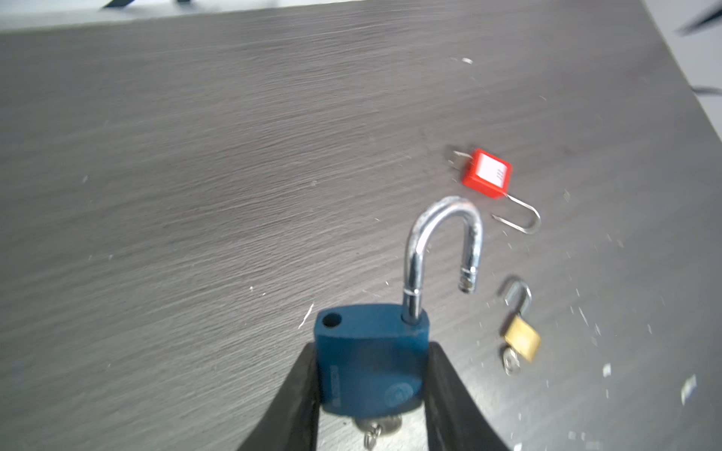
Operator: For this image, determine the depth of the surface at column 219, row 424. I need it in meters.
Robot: The depth is 0.211 meters.
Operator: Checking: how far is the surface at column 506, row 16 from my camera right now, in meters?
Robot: The depth is 0.380 meters.
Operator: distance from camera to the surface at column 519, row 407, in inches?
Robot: 10.2 inches from the camera.
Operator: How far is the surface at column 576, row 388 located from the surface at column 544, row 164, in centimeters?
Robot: Straight line: 24.6 centimeters.
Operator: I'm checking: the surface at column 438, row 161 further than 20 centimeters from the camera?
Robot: yes
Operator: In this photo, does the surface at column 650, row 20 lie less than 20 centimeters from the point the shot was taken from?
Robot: no
